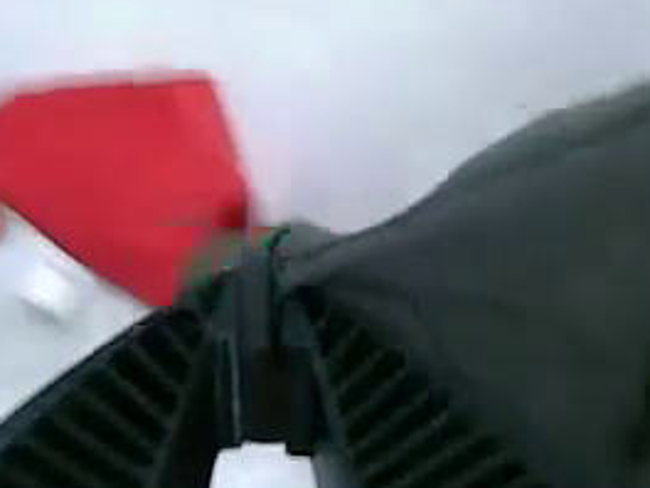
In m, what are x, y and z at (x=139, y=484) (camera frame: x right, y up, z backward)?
(-0.016, -0.021, -0.099)

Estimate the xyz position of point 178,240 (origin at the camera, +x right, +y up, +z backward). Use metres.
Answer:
(-0.037, 0.001, -0.282)

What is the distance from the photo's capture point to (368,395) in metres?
0.111

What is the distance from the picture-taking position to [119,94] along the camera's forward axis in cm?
30.8

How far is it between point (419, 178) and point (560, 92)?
0.042m

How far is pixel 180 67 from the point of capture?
322 mm

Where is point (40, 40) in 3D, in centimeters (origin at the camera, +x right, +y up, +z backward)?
(-8.9, 6.4, -34.6)

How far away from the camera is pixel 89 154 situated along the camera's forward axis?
30.1 centimetres

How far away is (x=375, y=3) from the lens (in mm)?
297

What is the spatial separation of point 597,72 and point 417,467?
0.189 metres

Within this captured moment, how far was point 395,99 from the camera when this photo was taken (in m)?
0.292

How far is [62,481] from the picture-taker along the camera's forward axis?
98 millimetres

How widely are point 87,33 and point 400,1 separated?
0.339 ft

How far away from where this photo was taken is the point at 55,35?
0.344 meters

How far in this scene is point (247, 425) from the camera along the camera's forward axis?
0.124 m

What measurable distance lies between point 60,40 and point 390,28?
0.364 feet

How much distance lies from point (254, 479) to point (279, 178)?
8.6 cm
